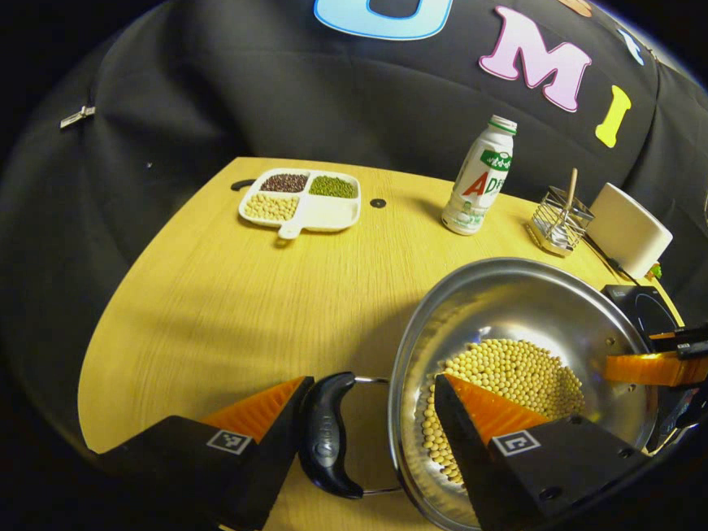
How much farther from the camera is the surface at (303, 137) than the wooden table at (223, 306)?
27.5 centimeters
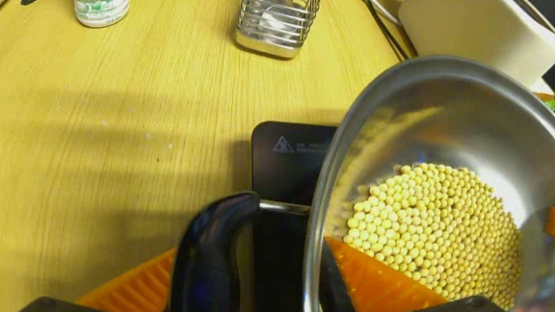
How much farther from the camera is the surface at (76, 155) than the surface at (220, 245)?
9.9 centimeters
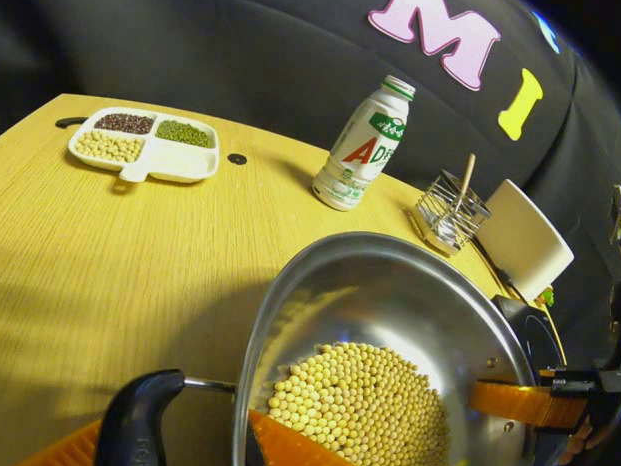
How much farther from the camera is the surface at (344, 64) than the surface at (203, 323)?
38.6 centimeters
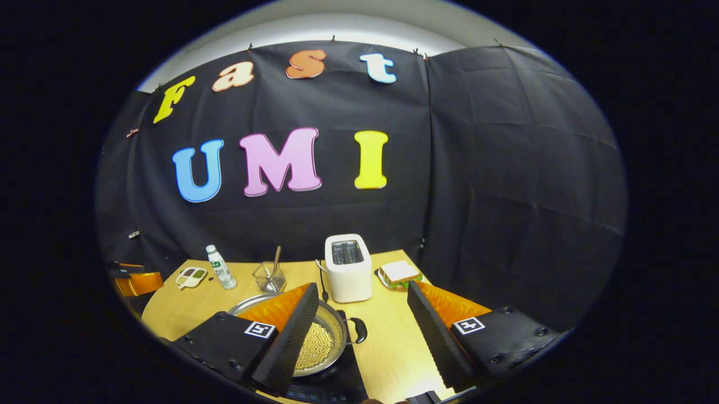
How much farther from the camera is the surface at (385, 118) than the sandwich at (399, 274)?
31.2 centimeters
